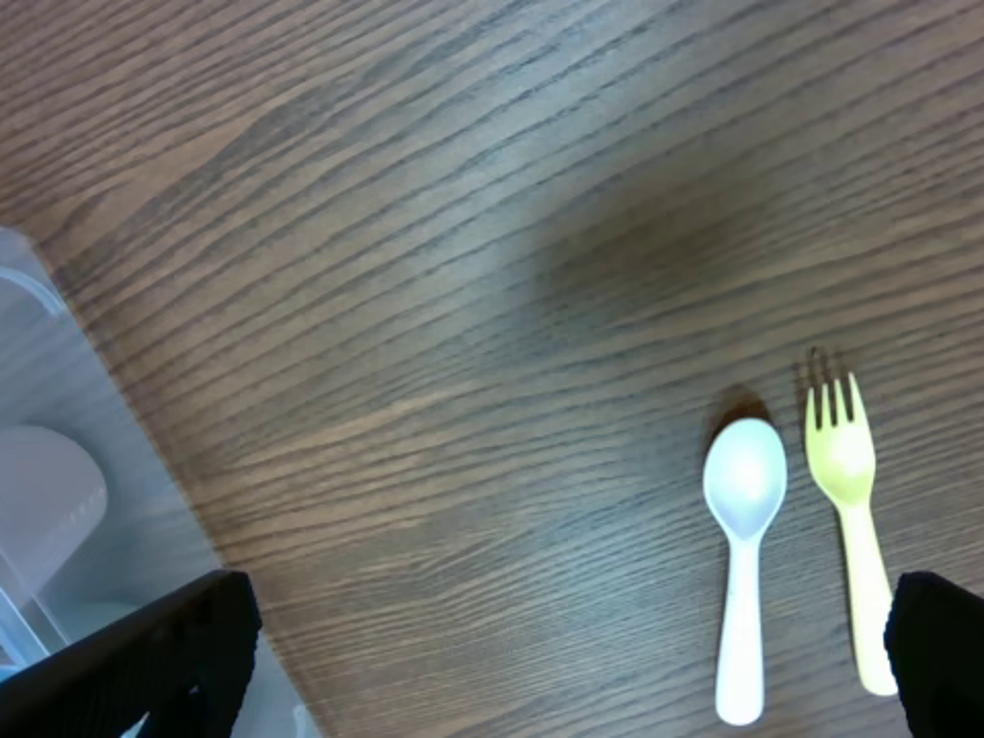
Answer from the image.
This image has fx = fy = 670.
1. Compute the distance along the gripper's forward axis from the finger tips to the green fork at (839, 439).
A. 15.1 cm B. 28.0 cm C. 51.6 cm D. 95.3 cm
A
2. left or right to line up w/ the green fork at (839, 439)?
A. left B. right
B
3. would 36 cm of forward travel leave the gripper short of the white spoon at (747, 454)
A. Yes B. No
B
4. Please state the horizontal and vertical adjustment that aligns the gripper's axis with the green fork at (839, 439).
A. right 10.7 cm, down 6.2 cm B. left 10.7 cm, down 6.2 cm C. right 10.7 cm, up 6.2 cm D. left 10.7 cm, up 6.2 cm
A
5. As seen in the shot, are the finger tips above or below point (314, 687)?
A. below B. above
B
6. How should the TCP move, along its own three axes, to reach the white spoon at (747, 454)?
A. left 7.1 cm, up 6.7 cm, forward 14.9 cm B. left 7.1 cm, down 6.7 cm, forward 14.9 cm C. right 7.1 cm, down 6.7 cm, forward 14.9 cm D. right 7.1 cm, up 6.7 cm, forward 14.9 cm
C
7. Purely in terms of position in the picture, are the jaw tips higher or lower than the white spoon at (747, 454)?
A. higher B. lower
B
